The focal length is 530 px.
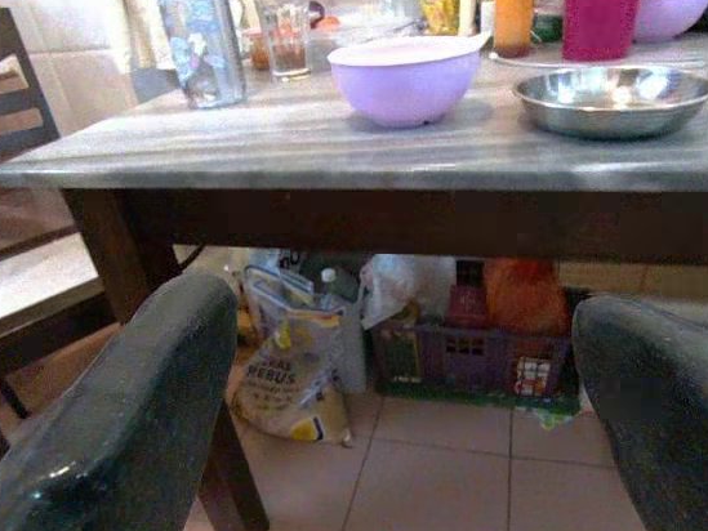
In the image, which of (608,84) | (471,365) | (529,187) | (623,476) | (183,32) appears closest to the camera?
(623,476)

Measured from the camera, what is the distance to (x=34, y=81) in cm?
105.0

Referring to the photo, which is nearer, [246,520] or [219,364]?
[219,364]

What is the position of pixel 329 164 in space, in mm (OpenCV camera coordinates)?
(-19, -81, 428)

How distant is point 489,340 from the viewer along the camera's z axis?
1.026 meters

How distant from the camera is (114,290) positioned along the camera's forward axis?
0.618m

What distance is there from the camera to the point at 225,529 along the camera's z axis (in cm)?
87.0

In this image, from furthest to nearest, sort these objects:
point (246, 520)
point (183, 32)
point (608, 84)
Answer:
point (246, 520), point (183, 32), point (608, 84)

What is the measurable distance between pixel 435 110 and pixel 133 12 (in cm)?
84.5

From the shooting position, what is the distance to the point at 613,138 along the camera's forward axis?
393mm

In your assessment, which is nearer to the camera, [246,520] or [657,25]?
[657,25]

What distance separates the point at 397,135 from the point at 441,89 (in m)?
0.054

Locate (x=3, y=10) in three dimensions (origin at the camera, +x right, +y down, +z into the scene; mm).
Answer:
(-640, -466, 999)

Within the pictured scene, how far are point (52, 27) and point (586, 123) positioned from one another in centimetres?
122.6

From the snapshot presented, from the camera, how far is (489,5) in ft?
2.445

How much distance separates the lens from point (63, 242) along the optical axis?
1.021 meters

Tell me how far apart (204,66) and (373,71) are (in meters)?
0.268

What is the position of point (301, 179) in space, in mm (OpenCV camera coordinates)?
(-42, -68, 426)

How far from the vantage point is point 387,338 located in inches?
43.07

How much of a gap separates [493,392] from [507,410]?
0.046 m

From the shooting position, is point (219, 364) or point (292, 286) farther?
point (292, 286)

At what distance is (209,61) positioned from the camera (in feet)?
2.013

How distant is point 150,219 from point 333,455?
668 millimetres
